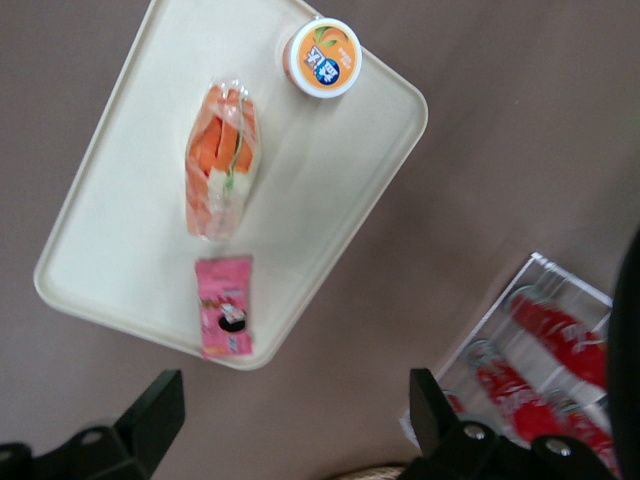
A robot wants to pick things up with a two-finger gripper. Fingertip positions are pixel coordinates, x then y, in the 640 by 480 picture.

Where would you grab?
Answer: [[172, 180], [261, 193]]

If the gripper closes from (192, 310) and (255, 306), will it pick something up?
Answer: Yes

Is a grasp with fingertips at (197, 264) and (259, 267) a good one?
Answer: No

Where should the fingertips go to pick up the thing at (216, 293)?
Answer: [[192, 306], [256, 302]]

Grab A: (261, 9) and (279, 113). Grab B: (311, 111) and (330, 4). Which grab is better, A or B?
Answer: B

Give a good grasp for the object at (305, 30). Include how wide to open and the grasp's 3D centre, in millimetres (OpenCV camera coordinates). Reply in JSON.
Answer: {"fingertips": [[315, 5], [322, 109]], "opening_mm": 76, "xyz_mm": [-4, -145, 308]}

